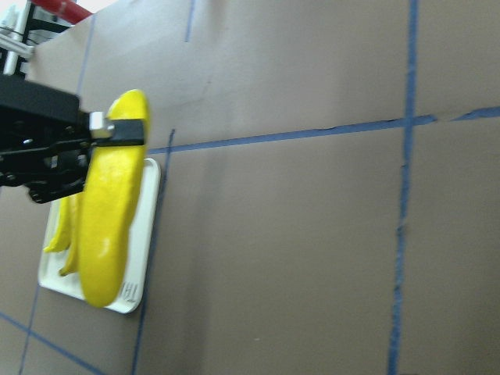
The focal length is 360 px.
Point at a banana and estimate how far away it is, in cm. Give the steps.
Position in the image: (59, 242)
Opposite edges: (55, 252), (69, 207)
Span in the image = √((69 - 55)² + (252 - 207)²) = 47 px
Real span ≈ 10.3 cm
Distance from the camera = focal length × real span / span in the image = 360 × 10.3 / 47 = 78.9 cm
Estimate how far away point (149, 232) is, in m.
0.620
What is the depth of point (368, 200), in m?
0.400
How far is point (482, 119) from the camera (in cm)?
34.6
